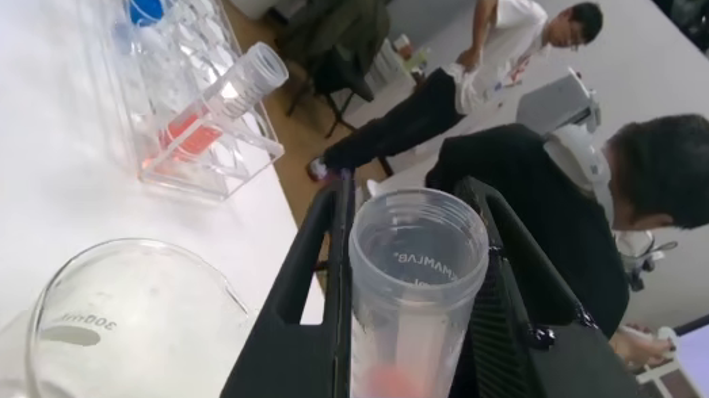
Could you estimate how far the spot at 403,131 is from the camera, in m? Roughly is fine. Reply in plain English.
2.4 m.
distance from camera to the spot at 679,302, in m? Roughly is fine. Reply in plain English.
That's 2.3 m.
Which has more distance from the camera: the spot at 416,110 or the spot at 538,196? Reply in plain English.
The spot at 416,110 is further away.
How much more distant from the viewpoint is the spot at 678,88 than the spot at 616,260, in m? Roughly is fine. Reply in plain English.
The spot at 678,88 is 1.9 m farther back.
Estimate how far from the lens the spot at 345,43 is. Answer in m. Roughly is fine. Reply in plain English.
The depth is 2.6 m.
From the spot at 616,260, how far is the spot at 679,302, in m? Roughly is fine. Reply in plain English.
It comes to 2.2 m.
